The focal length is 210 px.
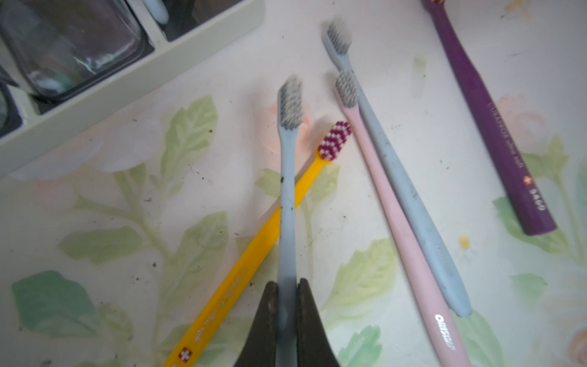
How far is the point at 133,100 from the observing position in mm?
131

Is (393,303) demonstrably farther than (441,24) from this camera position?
No

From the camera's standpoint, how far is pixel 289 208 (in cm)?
9.4

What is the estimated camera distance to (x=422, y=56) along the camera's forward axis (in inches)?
5.73

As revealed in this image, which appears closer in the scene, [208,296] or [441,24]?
[208,296]

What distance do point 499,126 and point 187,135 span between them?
7.85 inches

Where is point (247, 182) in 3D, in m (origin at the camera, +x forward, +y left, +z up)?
(0.128, 0.025, -0.003)

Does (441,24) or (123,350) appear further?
(441,24)

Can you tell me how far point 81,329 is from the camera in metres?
0.114

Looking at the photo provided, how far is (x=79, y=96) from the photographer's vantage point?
11.2 cm

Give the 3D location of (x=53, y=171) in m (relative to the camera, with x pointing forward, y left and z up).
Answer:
(0.124, 0.141, 0.004)

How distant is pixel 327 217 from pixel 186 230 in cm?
8.6

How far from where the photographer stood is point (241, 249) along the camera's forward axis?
12.3 cm

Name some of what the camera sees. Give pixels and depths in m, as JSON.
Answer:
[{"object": "purple toothbrush", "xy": [490, 120], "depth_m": 0.134}, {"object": "toothbrush holder", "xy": [127, 92], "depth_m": 0.124}, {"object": "yellow toothbrush", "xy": [228, 286], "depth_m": 0.113}, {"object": "table", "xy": [95, 207], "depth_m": 0.122}, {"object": "pink toothbrush", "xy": [398, 221], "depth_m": 0.127}]

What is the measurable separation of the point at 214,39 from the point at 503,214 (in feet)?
0.702

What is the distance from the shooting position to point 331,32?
0.139 meters

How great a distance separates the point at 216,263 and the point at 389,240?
4.19 inches

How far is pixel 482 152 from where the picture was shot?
13.9 cm
